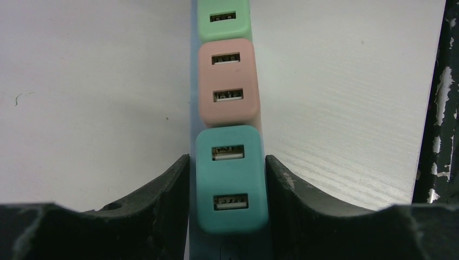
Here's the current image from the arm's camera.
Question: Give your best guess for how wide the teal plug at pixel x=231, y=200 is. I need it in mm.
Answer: 27

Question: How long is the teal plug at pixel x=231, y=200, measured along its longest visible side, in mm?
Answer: 41

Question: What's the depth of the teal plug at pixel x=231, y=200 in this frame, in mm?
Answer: 90

